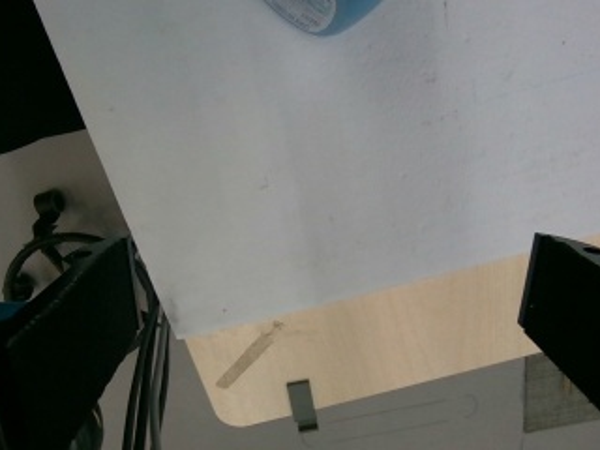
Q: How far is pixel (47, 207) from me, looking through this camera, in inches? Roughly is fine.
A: 35
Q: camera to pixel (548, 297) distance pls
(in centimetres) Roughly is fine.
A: 9
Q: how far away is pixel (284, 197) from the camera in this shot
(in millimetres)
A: 285
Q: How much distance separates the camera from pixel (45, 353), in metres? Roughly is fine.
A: 0.06
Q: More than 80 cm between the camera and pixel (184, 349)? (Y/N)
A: Y
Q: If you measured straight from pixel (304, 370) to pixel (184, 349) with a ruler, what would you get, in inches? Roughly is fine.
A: 36
